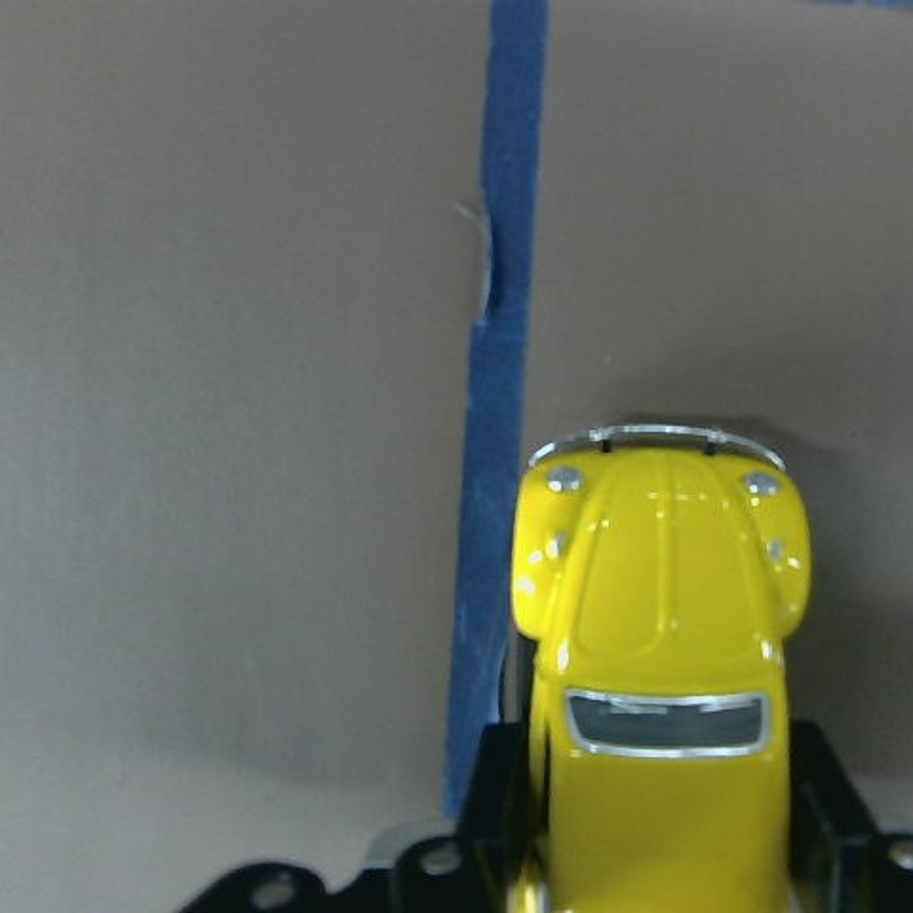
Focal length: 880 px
Q: Along the gripper frame's vertical axis, how far is the blue tape crossing at 480,636 from where the gripper points?
A. 1.0 inches down
B. 1.0 inches up
A: B
Q: What depth would a depth sensor at the camera report for the blue tape crossing at 480,636?
A. 6.3 inches
B. 13.7 inches
A: A
Q: Could you tell me how far to the left or right the blue tape crossing at 480,636 is from the fingers?
A. 1.2 inches left
B. 1.2 inches right
A: A
